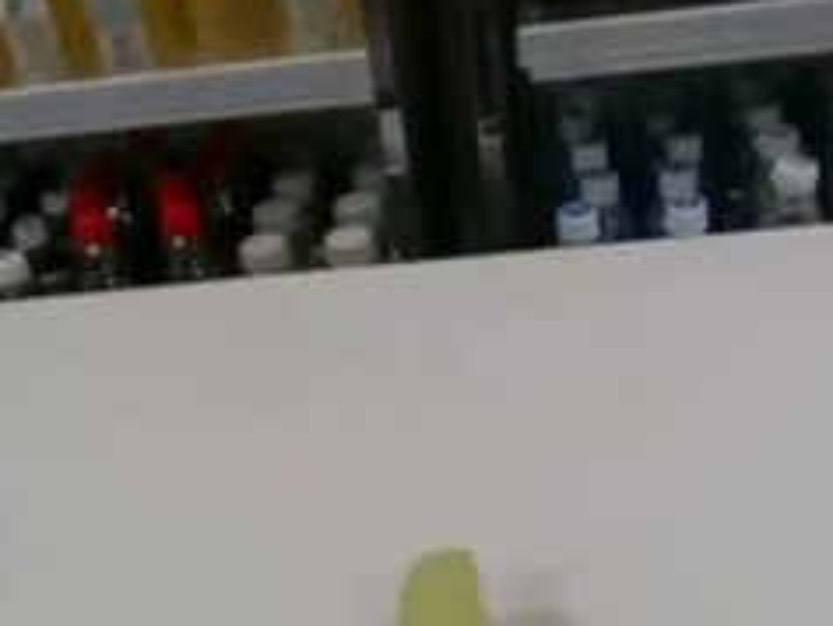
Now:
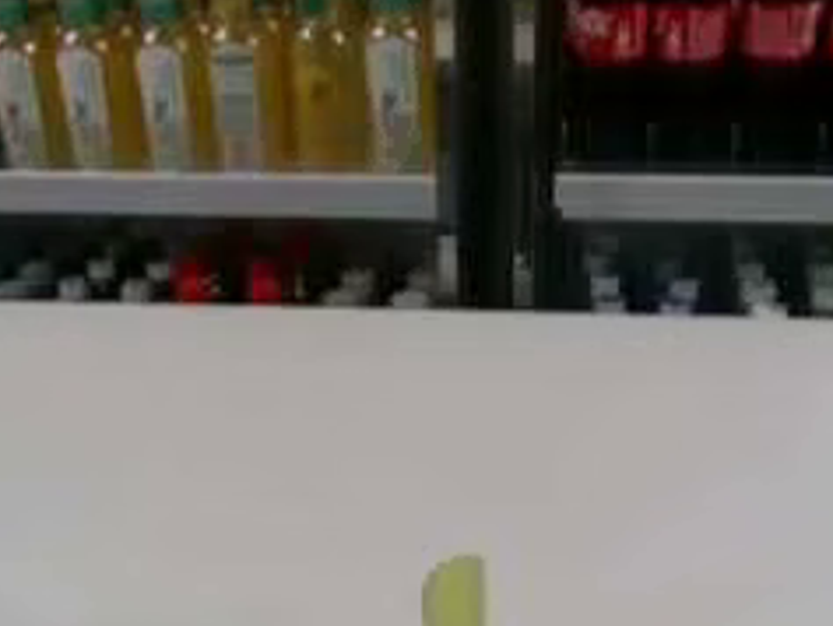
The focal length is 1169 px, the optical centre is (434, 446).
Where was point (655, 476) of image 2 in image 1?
[785, 541]
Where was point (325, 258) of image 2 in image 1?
[251, 163]
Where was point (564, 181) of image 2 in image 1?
[527, 35]
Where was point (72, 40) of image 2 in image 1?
out of view
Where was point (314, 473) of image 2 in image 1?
[207, 601]
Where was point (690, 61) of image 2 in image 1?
out of view
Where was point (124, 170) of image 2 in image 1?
out of view
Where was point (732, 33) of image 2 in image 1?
out of view
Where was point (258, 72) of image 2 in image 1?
out of view
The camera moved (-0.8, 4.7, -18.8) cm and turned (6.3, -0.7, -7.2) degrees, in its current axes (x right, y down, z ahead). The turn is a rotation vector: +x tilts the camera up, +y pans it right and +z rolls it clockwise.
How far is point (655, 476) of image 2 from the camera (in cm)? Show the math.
Same point in image 1: (785, 541)
Lens distortion: small
Corrected for the turn = (785, 541) rotated by (-6.3, 0.7, 7.2) degrees = (784, 718)
Shift in y = 718 - 476 = 242 px
Pixels from centre = 718 - 446 = 272 px
Depth = (focal length * move down - pixels from centre * move ahead) / shift = (1169 * 4.7 - 272 * (-18.8)) / 242 = (5494.3 - (-5113.6)) / 242 = 10607.9 / 242 = 43.8 cm
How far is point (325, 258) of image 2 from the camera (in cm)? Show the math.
Same point in image 1: (251, 163)
Lens distortion: small
Corrected for the turn = (251, 163) rotated by (-6.3, 0.7, 7.2) degrees = (297, 277)
Shift in x = 297 - 325 = -28 px
Pixels from centre = 297 - 434 = -137 px
Depth = (focal length * move right - pixels from centre * move ahead) / shift = (1169 * (-0.8) - (-137) * (-18.8)) / (-28) = (-935.2 - 2575.6) / (-28) = -3510.8 / (-28) = 125.4 cm
